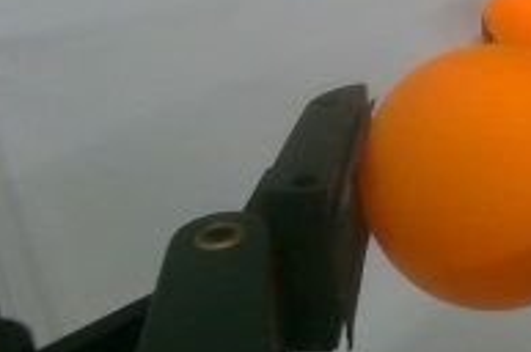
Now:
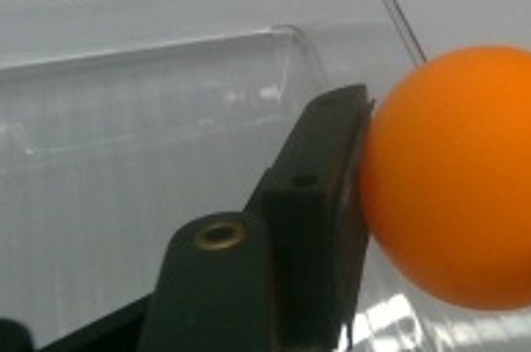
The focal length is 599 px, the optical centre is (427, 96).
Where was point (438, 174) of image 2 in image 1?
moved
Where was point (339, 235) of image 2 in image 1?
on the gripper
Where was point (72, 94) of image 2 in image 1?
out of view
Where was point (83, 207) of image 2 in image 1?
out of view
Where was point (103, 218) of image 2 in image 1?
out of view
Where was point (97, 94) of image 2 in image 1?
out of view
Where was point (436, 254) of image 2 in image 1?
on the gripper
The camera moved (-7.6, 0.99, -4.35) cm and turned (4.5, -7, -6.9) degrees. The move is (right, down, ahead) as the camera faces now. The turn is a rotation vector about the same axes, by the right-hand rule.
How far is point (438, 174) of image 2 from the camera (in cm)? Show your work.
In image 1: it moved, so can't triangulate
Depth ≈ 7.0 cm
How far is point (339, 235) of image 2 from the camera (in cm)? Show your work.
In image 1: it moves with the camera, so can't triangulate
Depth ≈ 6.8 cm
